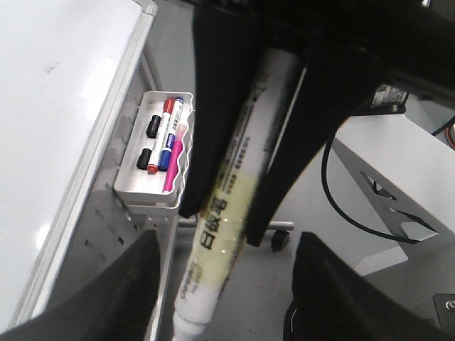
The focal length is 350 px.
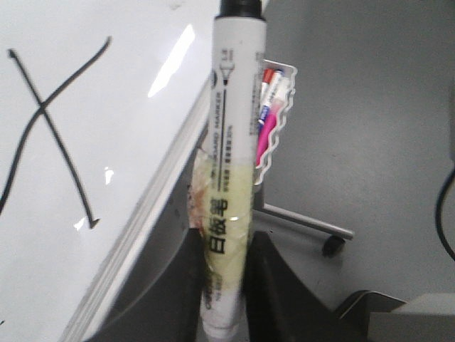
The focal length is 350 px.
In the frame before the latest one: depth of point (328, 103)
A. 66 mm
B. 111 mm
B
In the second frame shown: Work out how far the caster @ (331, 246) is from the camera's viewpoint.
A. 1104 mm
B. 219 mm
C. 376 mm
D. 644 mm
A
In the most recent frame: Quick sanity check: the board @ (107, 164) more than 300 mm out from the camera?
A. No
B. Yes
A
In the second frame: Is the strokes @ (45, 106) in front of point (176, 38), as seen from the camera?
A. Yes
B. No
A
